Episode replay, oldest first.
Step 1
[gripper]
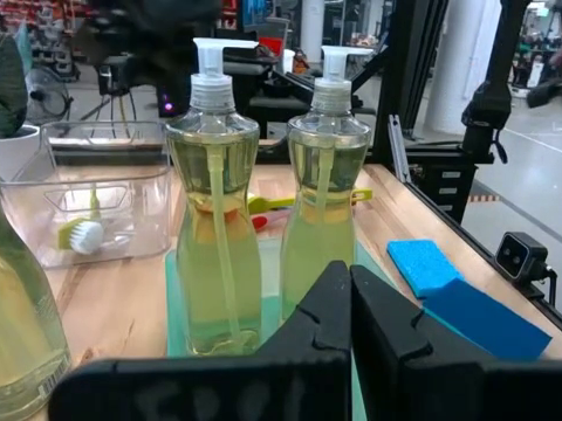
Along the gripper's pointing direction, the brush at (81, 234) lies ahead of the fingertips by 11.4 inches.
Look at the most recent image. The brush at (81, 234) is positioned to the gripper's left.
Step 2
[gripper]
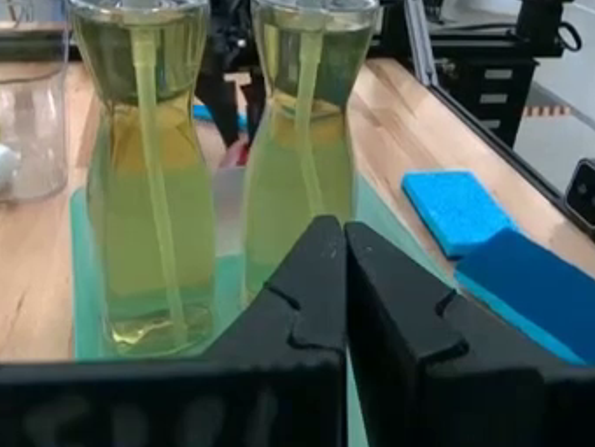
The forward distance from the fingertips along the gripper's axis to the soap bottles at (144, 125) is 5.8 inches.
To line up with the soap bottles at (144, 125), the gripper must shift left.
